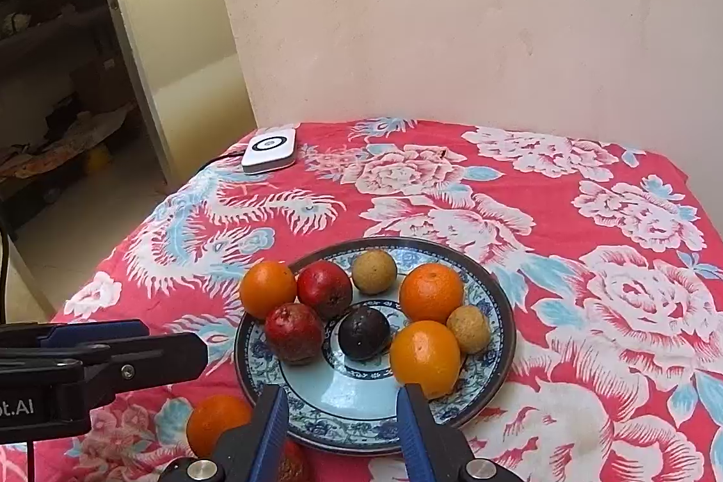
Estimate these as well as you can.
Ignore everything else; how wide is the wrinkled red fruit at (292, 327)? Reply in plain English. roughly 28 mm
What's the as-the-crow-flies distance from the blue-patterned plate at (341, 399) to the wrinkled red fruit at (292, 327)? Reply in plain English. approx 43 mm
